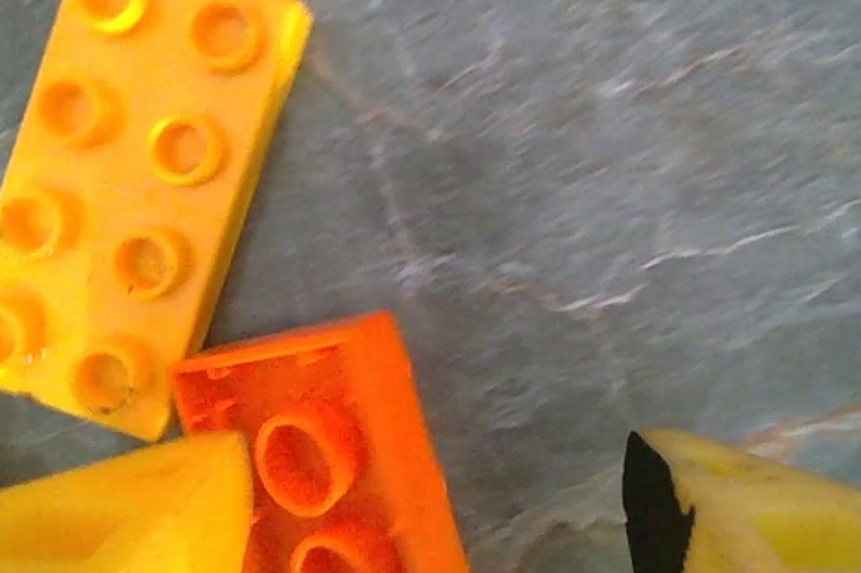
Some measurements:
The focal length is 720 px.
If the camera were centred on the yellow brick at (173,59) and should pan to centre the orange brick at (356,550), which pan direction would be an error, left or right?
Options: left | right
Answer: left
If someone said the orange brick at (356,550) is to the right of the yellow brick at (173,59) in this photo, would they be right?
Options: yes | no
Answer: yes
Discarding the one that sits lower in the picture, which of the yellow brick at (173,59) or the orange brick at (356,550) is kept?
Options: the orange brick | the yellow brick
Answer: the yellow brick
